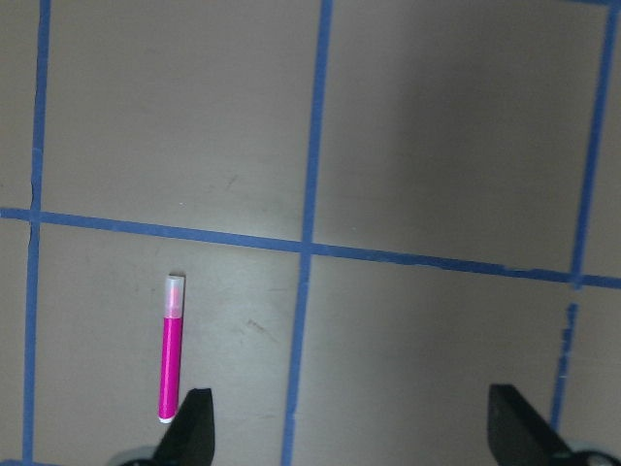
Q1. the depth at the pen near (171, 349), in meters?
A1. The camera is 0.401 m from the pen near (171, 349).

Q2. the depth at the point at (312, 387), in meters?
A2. The camera is 0.413 m from the point at (312, 387).

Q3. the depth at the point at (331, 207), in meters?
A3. The camera is 0.396 m from the point at (331, 207).

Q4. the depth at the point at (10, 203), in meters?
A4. The camera is 0.398 m from the point at (10, 203).

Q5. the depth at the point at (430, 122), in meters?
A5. The camera is 0.387 m from the point at (430, 122).

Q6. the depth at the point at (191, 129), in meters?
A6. The camera is 0.389 m from the point at (191, 129).

